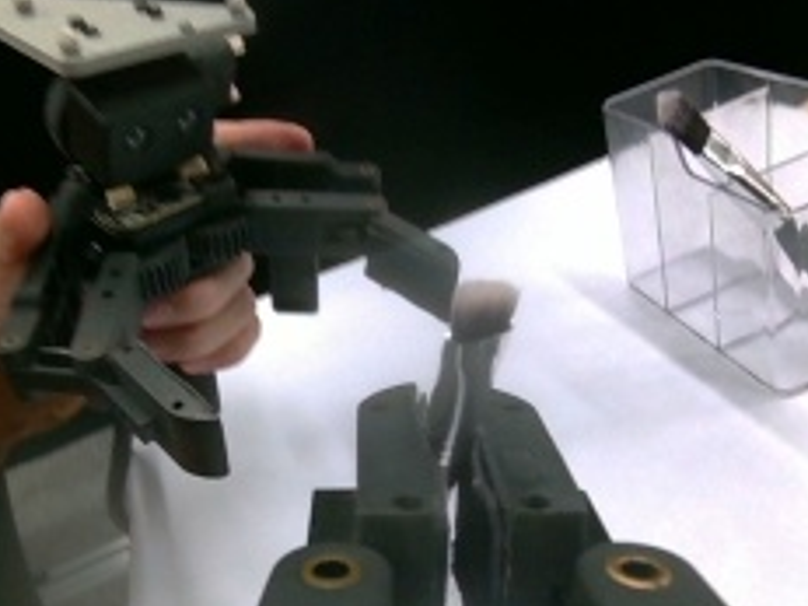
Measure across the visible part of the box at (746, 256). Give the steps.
Real size ≈ 12.2 cm
Edge pixels: (732, 359), (772, 74)
Size in the image = √((772 − 732)² + (359 − 74)²) = 288 px
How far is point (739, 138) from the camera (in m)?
0.34
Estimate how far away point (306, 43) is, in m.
0.85
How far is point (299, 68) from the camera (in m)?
0.86
